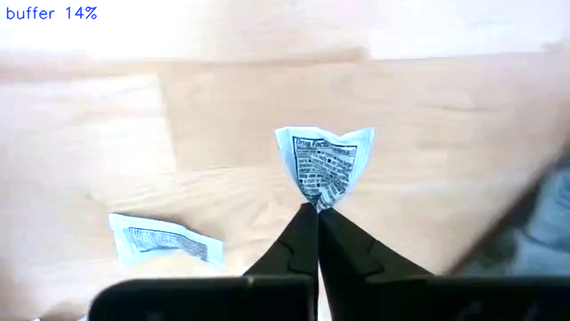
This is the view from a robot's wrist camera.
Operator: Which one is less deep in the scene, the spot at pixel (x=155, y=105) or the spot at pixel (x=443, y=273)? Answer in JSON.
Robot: {"value": "spot at pixel (x=155, y=105)"}
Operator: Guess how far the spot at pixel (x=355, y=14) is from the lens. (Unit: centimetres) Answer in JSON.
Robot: {"value_cm": 12.0}
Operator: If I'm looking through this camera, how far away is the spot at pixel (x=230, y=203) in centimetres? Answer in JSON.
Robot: {"value_cm": 15.0}
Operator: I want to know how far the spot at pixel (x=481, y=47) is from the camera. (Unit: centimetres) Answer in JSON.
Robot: {"value_cm": 13.1}
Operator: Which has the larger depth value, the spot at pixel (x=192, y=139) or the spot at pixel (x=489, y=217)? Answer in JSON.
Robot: {"value": "spot at pixel (x=489, y=217)"}
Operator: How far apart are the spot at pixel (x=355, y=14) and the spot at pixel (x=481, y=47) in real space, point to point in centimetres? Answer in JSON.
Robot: {"value_cm": 6.2}
